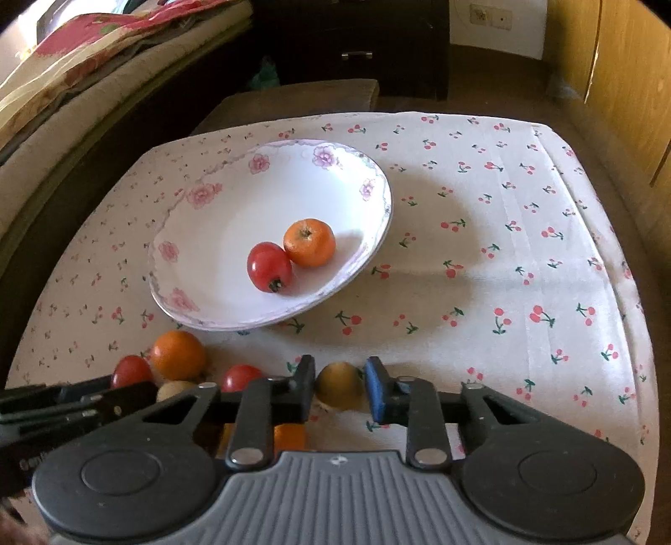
- Please give distance of the spot at (433, 443) from the bowl @ (218, 251).
- Roughly 9 inches
- Please give distance of the yellow-brown fruit @ (339, 384) from the spot at (124, 238).
- Roughly 11 inches
- Please give distance of the spot at (541, 168) from the spot at (90, 209).
- Roughly 22 inches
